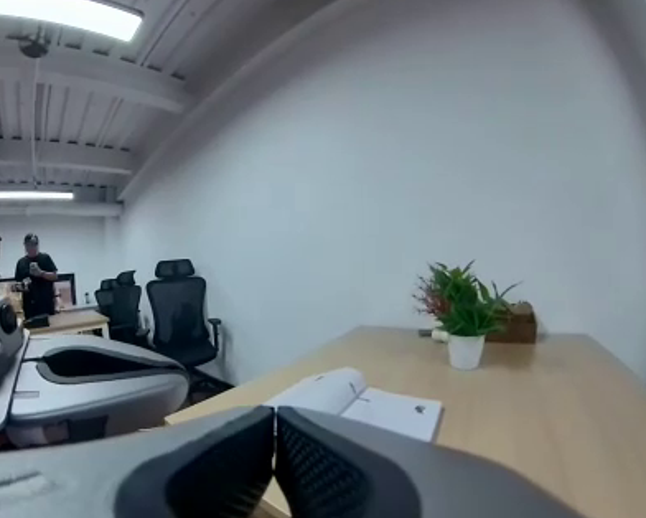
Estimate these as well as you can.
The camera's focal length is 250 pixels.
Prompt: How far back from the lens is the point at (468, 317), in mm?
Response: 623

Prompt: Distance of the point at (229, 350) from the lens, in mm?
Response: 1868

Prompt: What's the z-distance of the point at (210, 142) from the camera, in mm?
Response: 1970

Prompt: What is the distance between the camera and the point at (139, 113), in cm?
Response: 215.4

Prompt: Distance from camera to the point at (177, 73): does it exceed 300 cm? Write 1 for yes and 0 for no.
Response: 0

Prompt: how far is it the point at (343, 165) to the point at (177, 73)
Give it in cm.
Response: 204.2

